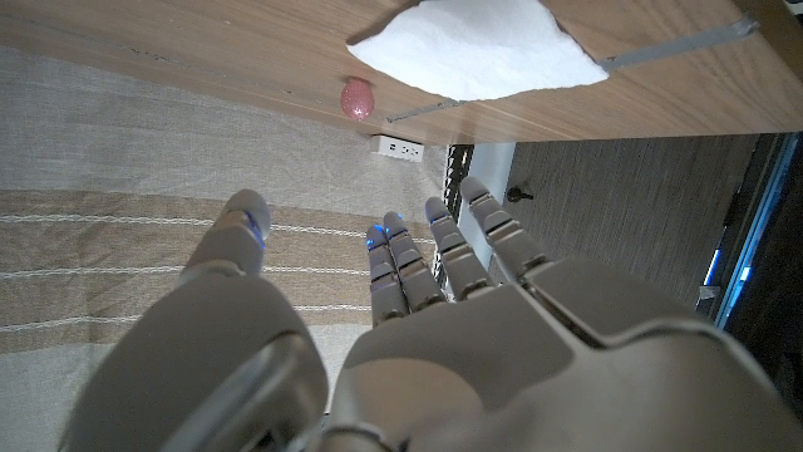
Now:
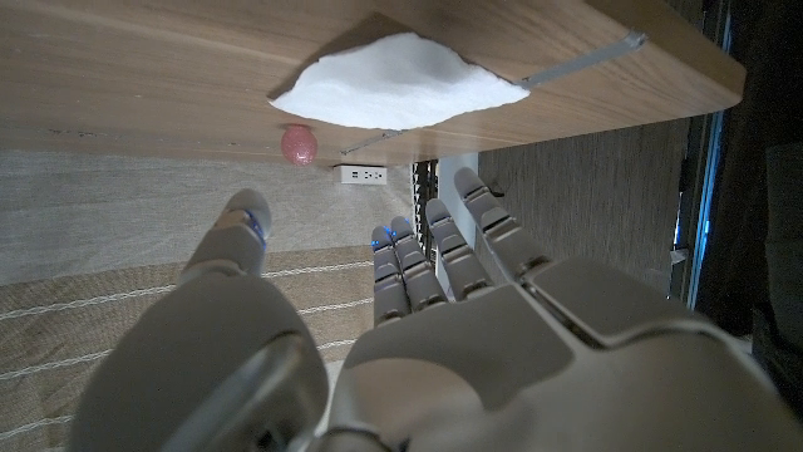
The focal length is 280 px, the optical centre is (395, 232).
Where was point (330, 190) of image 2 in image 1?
[366, 158]
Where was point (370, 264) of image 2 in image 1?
hidden
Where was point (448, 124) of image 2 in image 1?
[507, 102]
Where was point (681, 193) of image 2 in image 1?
[726, 228]
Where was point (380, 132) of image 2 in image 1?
[438, 100]
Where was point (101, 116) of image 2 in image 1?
[182, 40]
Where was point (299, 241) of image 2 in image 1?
[328, 202]
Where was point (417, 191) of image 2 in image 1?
[449, 175]
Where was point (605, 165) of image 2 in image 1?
[647, 184]
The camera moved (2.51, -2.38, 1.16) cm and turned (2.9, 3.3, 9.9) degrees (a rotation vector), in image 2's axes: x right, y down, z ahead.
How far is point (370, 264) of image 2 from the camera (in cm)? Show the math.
Same point in image 1: hidden, so can't triangulate
Depth by eye ≈ 87.7 cm
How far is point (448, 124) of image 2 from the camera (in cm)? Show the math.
Same point in image 1: (507, 102)
Lens distortion: small, but non-square pixels can throw off triangulation
Depth by eye ≈ 30.9 cm
